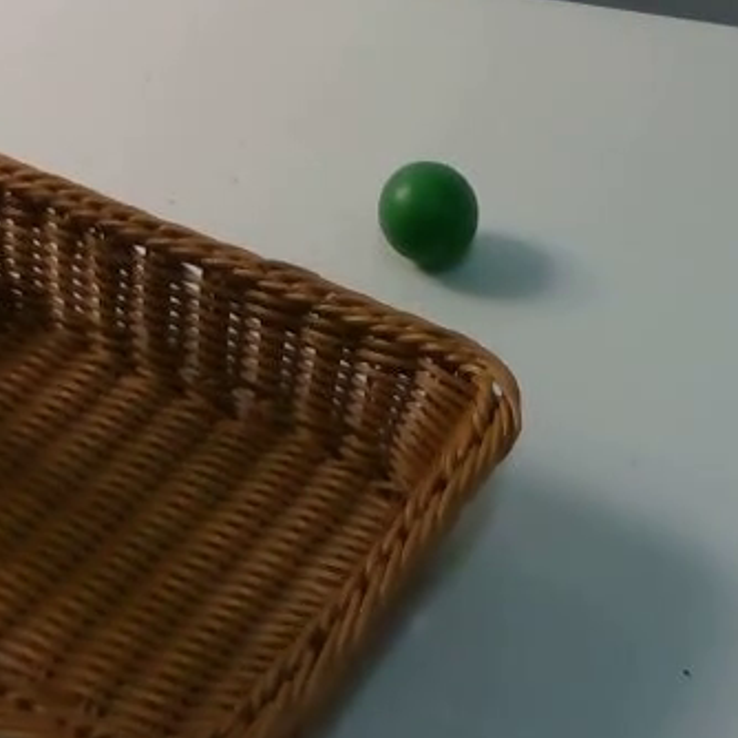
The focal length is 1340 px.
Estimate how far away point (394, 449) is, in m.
0.501
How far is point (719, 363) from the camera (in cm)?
55.9
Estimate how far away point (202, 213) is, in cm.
61.9
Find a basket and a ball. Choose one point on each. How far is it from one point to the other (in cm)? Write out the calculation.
Basket: pixel (140, 529), depth ≈ 49.0 cm
Ball: pixel (427, 213), depth ≈ 56.9 cm
Offset across the image ≈ 16.7 cm
Depth offset = 56.9 - 49.0 = 7.9 cm
Total distance = sqrt(offset across the image^2 + depth offset^2) = sqrt(16.7^2 + 7.9^2) = 18.5 cm
